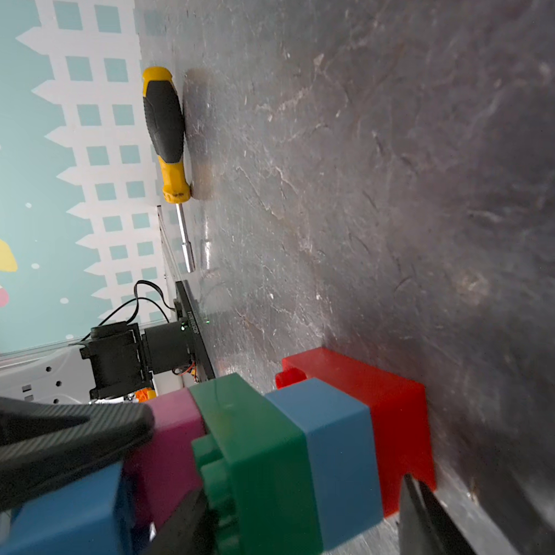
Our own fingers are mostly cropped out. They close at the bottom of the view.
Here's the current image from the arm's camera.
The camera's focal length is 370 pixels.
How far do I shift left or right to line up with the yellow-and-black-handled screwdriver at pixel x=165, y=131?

4.8 in to the left.

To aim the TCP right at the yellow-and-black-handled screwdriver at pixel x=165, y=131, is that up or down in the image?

Up.

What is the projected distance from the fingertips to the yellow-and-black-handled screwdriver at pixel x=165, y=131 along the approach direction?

Roughly 11.5 in.

